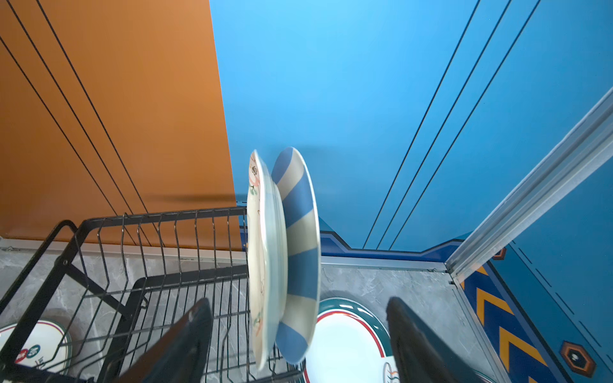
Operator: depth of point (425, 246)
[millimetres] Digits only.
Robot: 571
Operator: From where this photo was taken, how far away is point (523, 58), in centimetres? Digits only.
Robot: 29.5
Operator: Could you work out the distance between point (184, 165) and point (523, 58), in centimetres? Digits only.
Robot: 55.1
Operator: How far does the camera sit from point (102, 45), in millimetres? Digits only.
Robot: 285
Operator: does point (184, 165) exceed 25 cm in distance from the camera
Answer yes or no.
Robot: yes
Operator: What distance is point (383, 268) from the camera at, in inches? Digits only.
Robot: 21.9
